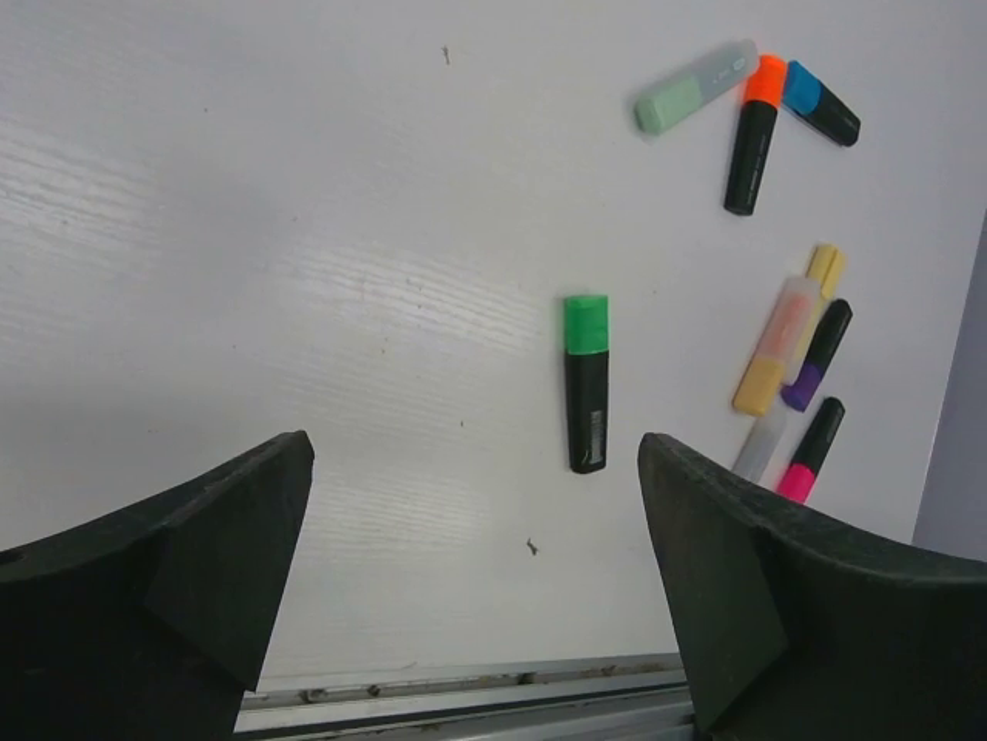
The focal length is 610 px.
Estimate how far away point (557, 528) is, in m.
0.365
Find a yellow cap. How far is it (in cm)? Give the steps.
Location: (756, 394)
Endpoints: (747, 413), (772, 358)
Apparent size = √((772 - 747)² + (413 - 358)²) = 60 px
Real size ≈ 4.5 cm
Distance = focal length · real size / apparent size = 610 · 4.5 / 60 = 45.8 cm
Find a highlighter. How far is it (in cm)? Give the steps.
Location: (762, 96)
Endpoints: (735, 213), (772, 56)
Apparent size = √((772 - 735)² + (213 - 56)²) = 161 px
Real size ≈ 10.8 cm
Distance = focal length · real size / apparent size = 610 · 10.8 / 161 = 40.9 cm
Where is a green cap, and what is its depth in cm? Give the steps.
Location: (588, 335)
Endpoints: (586, 295), (586, 354)
Apparent size = 354 - 295 = 59 px
Real size ≈ 3.3 cm
Distance = focal length · real size / apparent size = 610 · 3.3 / 59 = 34.1 cm
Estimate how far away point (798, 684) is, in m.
0.074
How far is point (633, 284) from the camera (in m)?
0.375
